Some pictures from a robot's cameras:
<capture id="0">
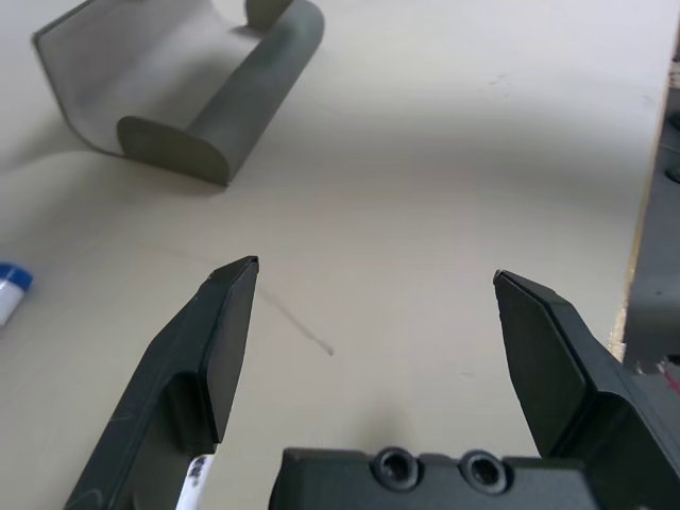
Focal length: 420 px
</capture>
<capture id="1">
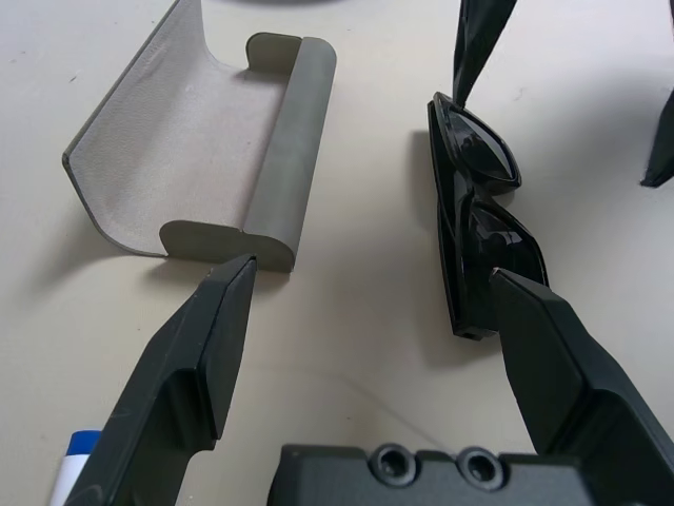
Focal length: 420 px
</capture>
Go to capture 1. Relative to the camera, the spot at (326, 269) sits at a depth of 19.1 cm.
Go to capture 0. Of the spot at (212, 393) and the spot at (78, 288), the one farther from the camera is the spot at (78, 288).
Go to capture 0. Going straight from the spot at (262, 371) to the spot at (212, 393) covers 7.2 cm.
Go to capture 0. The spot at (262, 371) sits 15.5 cm from the camera.
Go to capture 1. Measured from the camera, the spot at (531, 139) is 25.5 cm away.
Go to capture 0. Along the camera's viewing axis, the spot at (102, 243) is 18.0 cm out.
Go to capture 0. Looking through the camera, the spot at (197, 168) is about 20.4 cm away.
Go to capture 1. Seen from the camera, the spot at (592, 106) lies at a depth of 27.9 cm.
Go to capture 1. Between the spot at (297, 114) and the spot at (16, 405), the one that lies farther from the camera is the spot at (297, 114).
